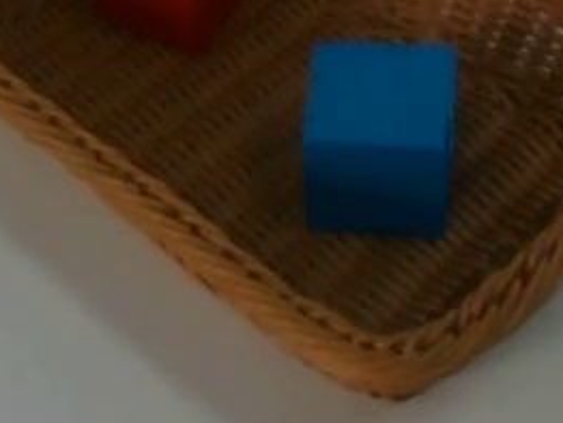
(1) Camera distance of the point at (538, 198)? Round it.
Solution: 20 in.
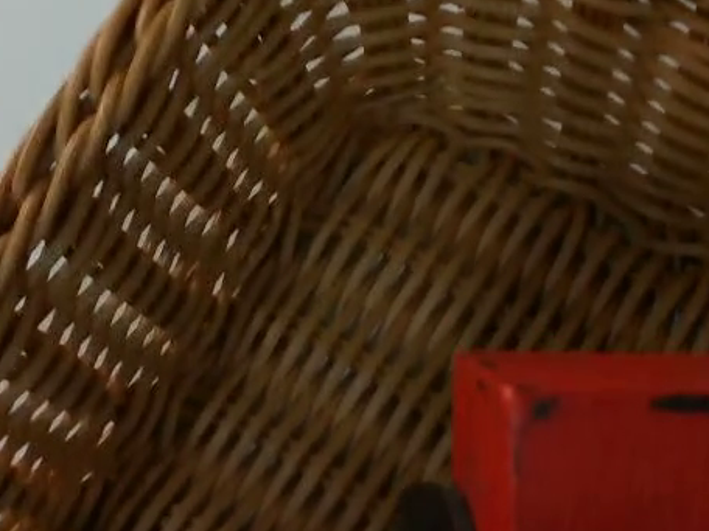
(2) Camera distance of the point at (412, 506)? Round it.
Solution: 4 in.
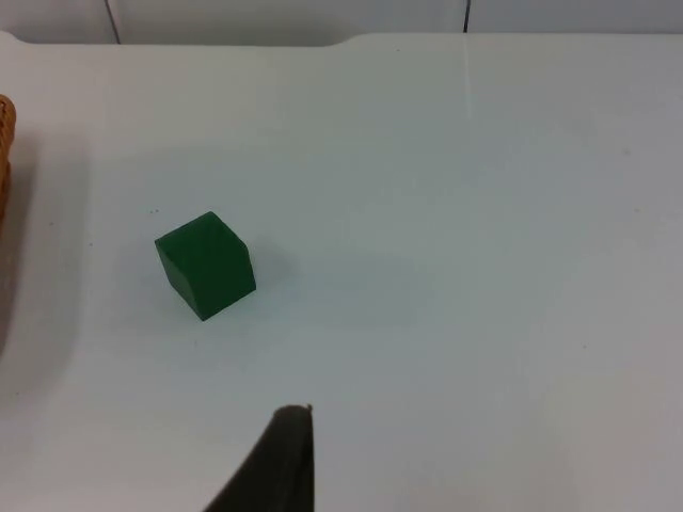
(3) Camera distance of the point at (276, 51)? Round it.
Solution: 28 in.
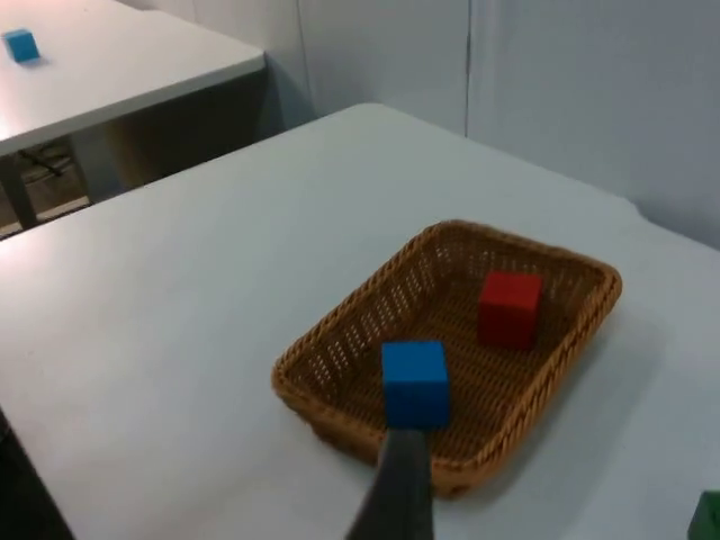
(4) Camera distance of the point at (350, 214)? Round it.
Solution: 33 in.
